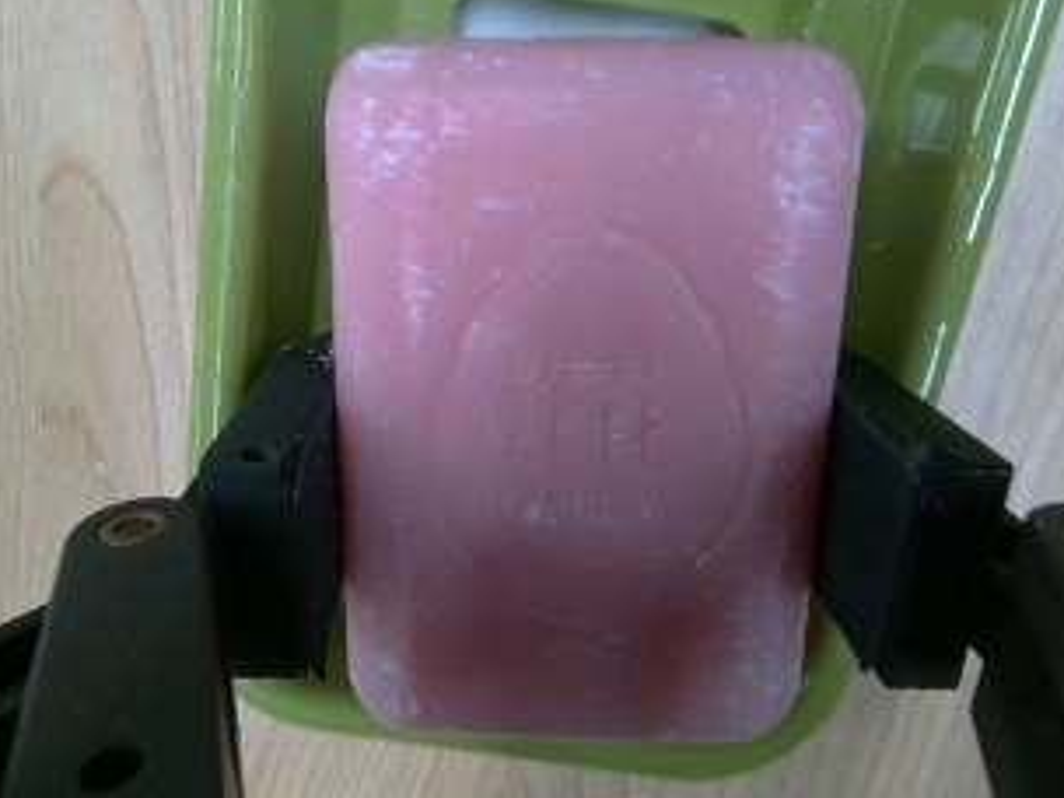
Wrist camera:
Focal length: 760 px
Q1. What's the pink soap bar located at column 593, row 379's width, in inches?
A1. 1.8 in

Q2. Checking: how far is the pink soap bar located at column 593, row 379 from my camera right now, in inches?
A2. 2.7 in

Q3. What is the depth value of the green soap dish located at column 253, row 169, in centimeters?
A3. 9.0 cm

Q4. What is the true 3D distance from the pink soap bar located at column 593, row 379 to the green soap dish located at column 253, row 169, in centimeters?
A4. 5.0 cm

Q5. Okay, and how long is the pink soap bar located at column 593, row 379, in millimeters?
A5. 66 mm

